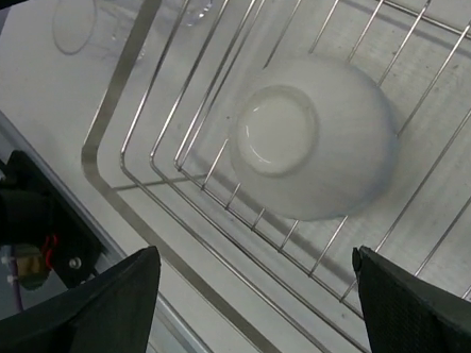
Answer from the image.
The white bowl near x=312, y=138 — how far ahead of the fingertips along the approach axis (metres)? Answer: 0.10 metres
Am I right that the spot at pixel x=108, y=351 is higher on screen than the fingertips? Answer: no
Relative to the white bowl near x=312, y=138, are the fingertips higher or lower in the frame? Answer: lower
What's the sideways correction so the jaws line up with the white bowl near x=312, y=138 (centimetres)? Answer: right by 3 centimetres
